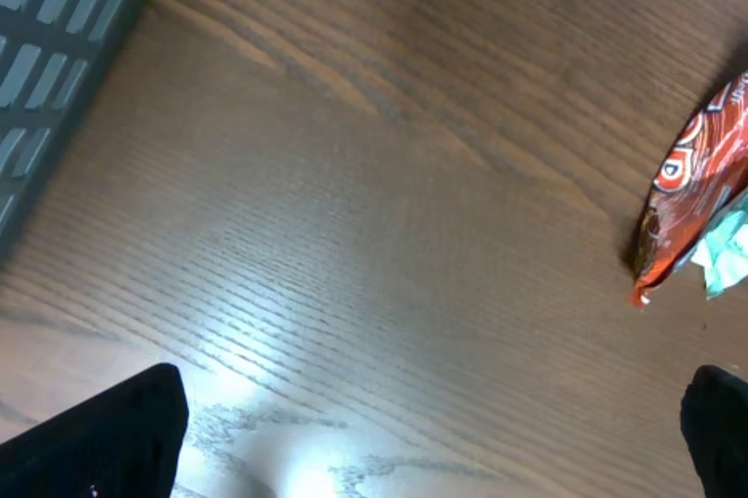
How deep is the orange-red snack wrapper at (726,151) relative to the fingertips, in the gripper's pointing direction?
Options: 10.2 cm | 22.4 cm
22.4 cm
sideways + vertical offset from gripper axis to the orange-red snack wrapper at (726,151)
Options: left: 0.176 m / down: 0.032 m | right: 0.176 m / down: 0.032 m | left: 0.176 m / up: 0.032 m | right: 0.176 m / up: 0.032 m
right: 0.176 m / down: 0.032 m
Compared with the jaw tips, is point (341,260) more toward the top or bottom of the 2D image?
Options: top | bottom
top
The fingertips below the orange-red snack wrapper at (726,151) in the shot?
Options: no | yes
yes
